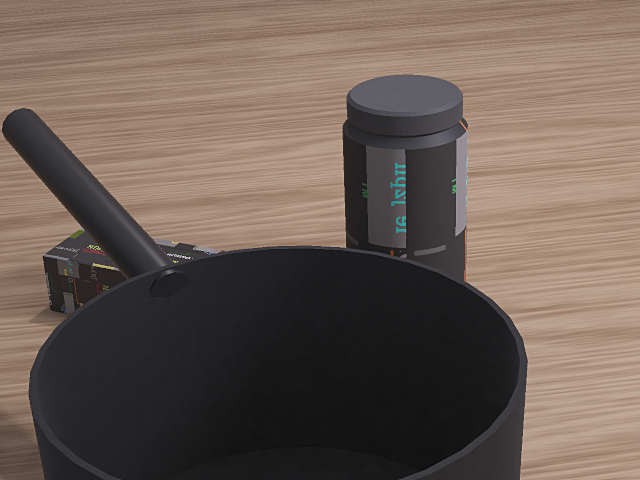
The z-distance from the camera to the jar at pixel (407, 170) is 71.6 centimeters.
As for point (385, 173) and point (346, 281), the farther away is point (385, 173).
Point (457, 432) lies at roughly 61.2 centimeters from the camera.
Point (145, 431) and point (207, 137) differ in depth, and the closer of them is point (145, 431).
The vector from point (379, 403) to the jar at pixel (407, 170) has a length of 14.1 centimeters.
